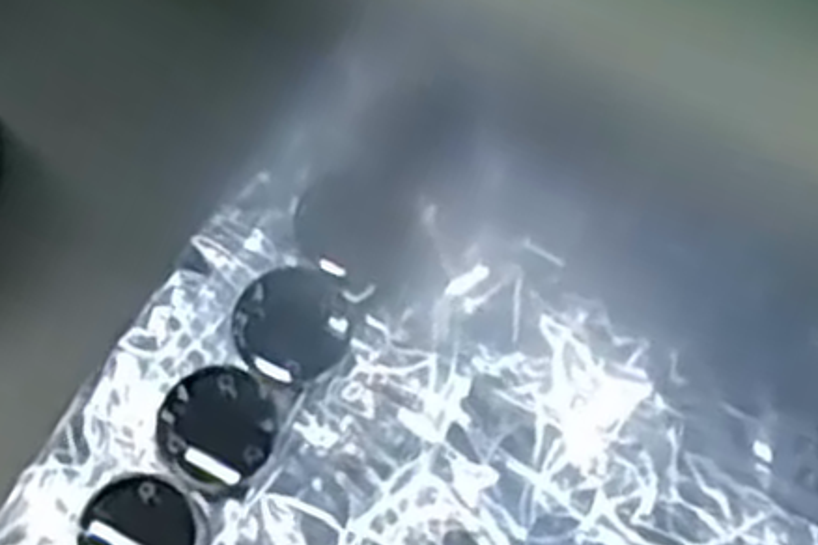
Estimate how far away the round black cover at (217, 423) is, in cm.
34.2
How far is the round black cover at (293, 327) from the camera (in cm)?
35.3
